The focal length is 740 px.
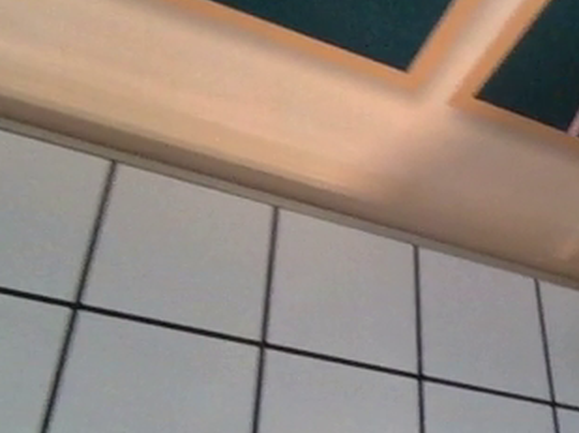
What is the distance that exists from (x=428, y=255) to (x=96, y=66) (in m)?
0.237

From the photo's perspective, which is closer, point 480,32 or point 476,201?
point 480,32

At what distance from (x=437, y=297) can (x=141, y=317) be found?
0.191 meters

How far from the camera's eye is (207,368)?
0.400 meters

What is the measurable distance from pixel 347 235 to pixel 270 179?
0.061m

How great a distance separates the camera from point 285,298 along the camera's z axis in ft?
1.446

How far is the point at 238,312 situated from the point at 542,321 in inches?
8.69

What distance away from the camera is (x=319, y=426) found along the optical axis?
1.319ft

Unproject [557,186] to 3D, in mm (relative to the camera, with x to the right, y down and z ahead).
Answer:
(180, -21, 481)

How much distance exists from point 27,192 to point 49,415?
127 mm

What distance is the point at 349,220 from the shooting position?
1.606 ft

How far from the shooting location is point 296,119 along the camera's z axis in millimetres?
443

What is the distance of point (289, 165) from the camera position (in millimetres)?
471

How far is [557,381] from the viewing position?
47.6cm

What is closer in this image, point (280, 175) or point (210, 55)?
point (210, 55)

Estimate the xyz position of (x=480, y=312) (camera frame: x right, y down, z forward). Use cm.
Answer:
(12.9, 6.5, 48.8)

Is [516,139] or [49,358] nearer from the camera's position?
[49,358]

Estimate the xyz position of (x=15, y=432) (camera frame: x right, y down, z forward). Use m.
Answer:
(-0.123, 0.098, 0.352)

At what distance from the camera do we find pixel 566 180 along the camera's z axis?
0.478m

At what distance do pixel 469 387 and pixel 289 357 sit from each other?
0.391 ft

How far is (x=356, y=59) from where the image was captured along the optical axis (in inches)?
16.22
